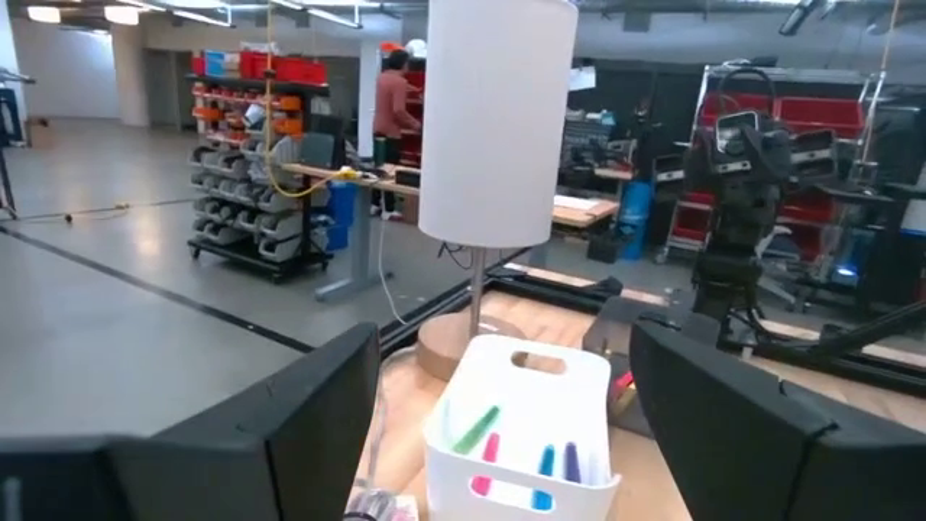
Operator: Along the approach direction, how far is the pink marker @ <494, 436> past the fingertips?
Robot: Roughly 268 millimeters.
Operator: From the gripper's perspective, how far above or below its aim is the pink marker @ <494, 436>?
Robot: Looks like 251 millimeters down.
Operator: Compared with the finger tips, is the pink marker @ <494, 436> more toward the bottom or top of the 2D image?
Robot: The pink marker @ <494, 436> is closer to the bottom edge than the finger tips.
